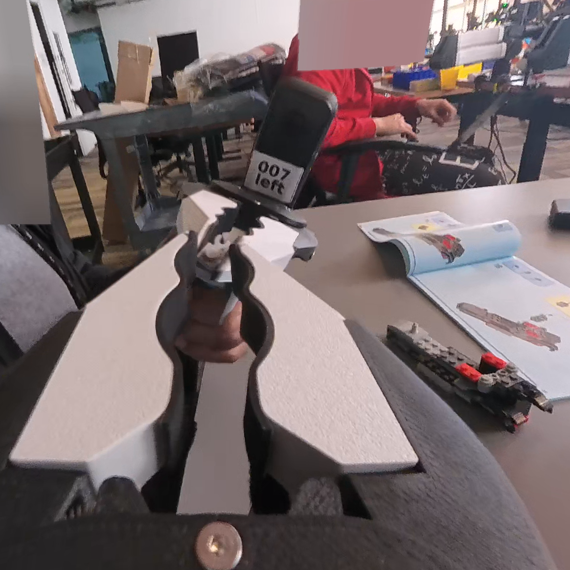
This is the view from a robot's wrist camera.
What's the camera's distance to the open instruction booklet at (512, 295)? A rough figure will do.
It's about 44 cm away.

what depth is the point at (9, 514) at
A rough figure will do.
It's about 5 cm away.

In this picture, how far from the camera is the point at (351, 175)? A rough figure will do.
132 cm from the camera.

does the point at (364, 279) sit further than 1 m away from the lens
No.

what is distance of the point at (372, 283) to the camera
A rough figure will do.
Roughly 48 cm from the viewpoint.

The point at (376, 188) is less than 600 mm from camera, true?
No.

